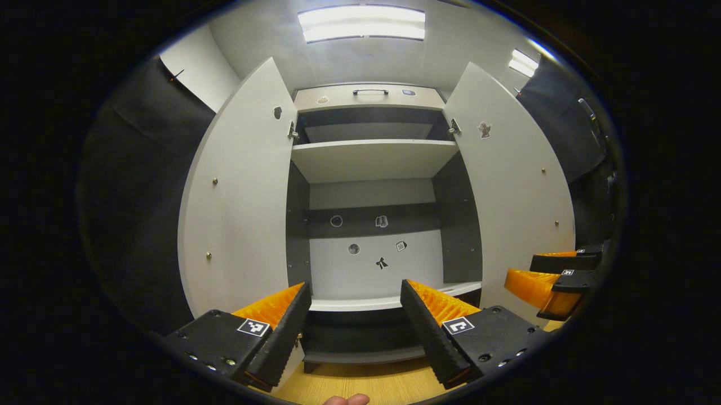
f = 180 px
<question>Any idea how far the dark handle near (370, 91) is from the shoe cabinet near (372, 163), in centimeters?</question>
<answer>25.5 cm</answer>
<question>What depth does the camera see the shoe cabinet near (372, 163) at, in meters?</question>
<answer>0.481 m</answer>
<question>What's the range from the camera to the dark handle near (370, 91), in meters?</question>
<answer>0.431 m</answer>
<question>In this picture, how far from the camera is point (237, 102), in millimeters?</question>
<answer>165 mm</answer>
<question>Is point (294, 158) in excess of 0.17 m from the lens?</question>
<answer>Yes</answer>
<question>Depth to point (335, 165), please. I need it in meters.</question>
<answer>0.487 m</answer>
